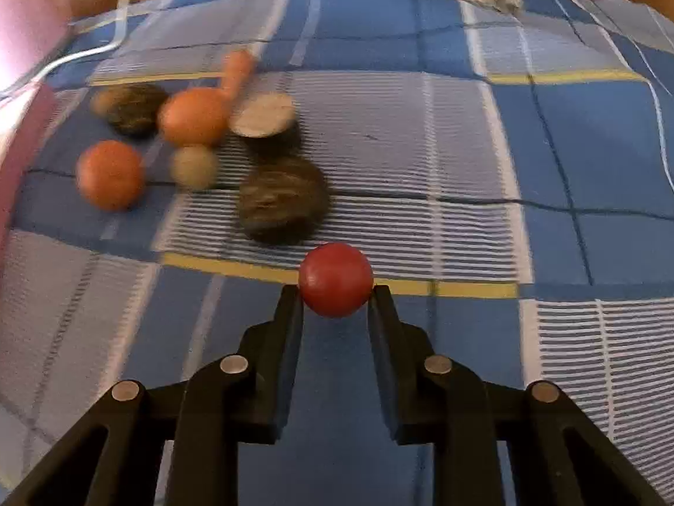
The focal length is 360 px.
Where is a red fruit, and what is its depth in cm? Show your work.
Location: (337, 278)
Opposite edges: (298, 279), (373, 279)
Size in the image = 373 - 298 = 75 px
True size ≈ 2.4 cm
Depth = focal length * true size / size in the image = 360 * 2.4 / 75 = 11.5 cm
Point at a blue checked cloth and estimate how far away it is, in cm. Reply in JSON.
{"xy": [567, 194], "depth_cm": 16.0}
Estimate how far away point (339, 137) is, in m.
0.20
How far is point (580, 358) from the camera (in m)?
0.11
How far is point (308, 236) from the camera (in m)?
0.16
